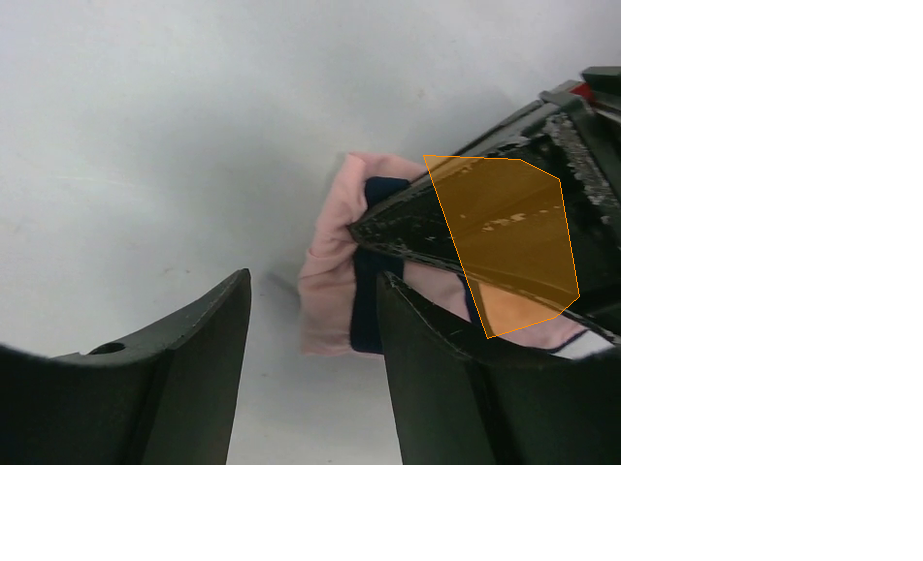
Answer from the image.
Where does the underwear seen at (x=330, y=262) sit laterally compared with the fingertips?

8 mm right

